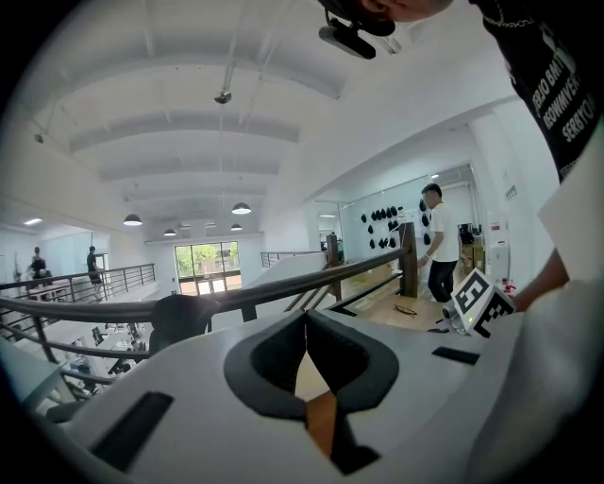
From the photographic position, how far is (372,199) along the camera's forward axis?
3.554 meters

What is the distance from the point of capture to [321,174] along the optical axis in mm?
2467

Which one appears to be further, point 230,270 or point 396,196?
point 230,270

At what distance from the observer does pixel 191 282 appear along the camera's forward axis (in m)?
4.830

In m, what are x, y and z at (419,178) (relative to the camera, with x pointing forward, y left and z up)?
(2.416, -2.516, 1.346)

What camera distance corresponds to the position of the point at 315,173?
2.605 metres

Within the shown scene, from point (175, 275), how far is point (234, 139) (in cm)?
572.8

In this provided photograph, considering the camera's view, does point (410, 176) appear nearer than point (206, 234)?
Yes

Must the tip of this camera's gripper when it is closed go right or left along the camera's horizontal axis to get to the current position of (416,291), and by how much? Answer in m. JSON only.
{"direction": "right", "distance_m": 1.283}

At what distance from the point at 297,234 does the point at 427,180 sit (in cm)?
335.3

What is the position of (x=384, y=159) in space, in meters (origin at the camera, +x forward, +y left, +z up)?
(1.591, -1.089, 1.083)

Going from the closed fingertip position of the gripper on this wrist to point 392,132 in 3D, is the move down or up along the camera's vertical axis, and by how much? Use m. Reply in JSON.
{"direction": "up", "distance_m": 1.285}

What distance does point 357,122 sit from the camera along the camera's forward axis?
1584mm

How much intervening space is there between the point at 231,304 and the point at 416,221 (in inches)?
139.72

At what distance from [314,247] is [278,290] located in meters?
2.958

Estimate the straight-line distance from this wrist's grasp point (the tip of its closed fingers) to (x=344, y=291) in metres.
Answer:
3.467

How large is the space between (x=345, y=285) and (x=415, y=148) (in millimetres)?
3329

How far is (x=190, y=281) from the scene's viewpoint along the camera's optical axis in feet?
15.810

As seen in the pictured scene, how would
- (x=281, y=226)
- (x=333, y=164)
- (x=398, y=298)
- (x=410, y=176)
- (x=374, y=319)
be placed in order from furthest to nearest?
(x=281, y=226) → (x=410, y=176) → (x=333, y=164) → (x=398, y=298) → (x=374, y=319)

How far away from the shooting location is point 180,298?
356mm

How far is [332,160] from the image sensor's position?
2.155 m

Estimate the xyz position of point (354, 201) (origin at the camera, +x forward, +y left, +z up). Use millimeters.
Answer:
(4080, -1561, 1173)

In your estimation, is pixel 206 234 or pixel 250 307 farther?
pixel 206 234

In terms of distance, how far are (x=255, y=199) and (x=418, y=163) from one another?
5.325 m

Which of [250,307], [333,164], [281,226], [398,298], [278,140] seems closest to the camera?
[250,307]

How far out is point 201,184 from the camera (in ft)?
12.833

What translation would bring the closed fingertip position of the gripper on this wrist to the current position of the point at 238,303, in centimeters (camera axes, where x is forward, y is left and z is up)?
(41.0, 26.8, -20.3)
